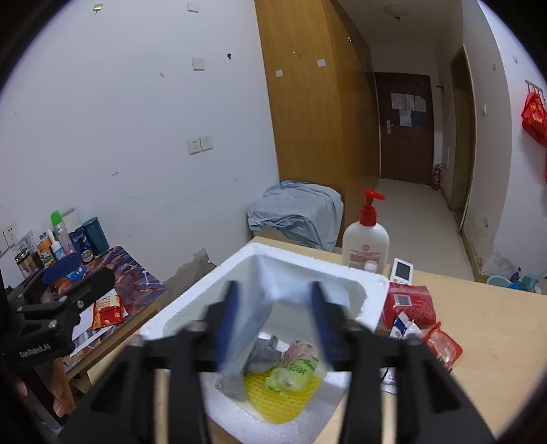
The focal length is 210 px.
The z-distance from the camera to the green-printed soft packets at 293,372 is 19.4 cm.
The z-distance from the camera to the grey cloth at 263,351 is 24.0 cm.
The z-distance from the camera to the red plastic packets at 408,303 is 25.6 cm.
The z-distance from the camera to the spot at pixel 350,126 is 149.7 cm.
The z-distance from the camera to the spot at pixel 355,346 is 6.9 cm.
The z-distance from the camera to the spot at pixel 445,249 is 147.3 cm.
